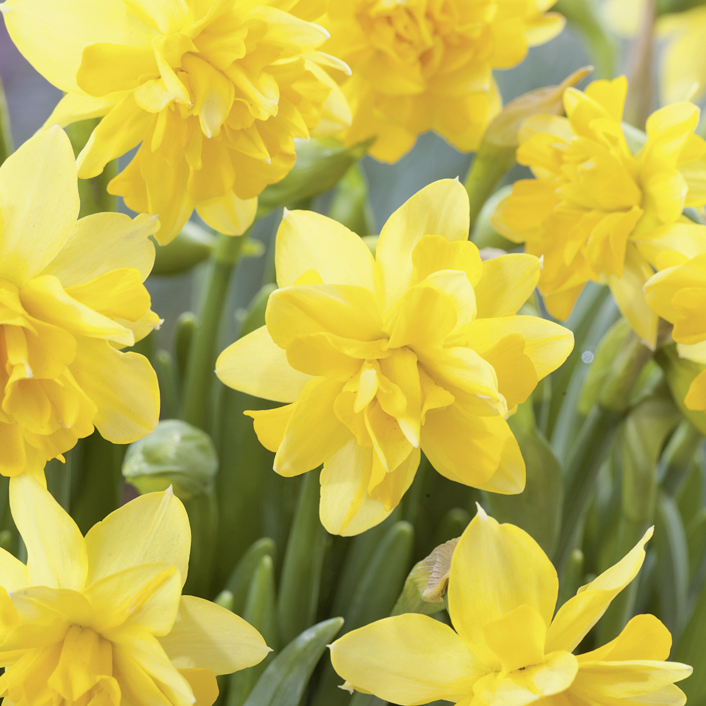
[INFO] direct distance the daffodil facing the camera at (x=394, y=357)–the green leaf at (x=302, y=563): 6.4 centimetres
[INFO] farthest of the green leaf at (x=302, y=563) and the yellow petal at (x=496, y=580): the green leaf
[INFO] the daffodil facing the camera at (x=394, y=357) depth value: 17.5 centimetres
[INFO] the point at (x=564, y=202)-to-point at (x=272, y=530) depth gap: 6.1 centimetres
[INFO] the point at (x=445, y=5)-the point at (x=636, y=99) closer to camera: the point at (x=445, y=5)
